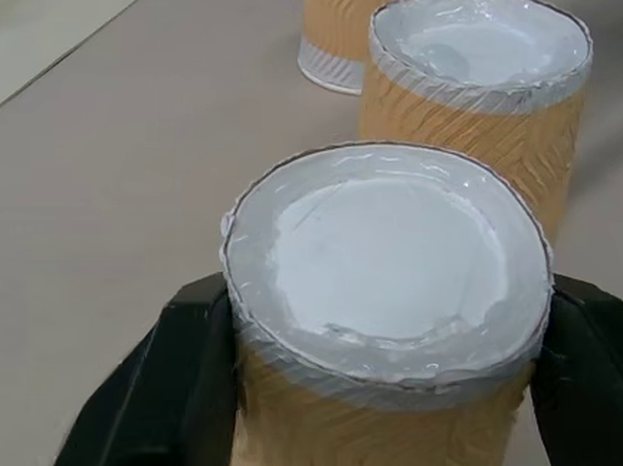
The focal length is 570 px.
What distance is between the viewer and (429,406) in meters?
0.073

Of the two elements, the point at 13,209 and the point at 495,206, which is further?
the point at 13,209

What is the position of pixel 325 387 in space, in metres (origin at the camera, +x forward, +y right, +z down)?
(0.073, 0.002, 0.020)

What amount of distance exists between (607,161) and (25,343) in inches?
8.71

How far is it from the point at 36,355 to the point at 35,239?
53 millimetres

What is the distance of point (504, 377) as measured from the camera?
0.246 feet

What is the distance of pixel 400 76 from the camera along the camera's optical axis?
13.3cm

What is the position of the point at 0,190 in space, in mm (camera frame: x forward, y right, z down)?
(228, -123, -17)

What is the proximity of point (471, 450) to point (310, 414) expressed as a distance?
0.085 ft

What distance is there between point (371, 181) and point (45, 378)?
0.119m

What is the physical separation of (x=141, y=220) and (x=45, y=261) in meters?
0.035

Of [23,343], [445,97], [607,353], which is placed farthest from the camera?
[23,343]

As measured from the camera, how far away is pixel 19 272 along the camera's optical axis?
19.5cm

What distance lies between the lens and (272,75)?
282 millimetres

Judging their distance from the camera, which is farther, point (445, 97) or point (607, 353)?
point (445, 97)

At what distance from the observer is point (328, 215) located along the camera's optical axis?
0.311ft

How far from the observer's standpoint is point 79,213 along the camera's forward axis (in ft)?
0.708

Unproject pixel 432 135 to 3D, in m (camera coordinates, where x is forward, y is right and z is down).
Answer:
(0.133, 0.028, -0.023)

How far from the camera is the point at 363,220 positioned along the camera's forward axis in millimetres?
94

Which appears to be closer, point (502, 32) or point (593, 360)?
point (593, 360)

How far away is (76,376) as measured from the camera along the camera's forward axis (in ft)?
0.538

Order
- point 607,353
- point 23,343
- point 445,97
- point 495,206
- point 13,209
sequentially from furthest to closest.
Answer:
point 13,209
point 23,343
point 445,97
point 495,206
point 607,353

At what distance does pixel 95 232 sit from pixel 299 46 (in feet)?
0.509
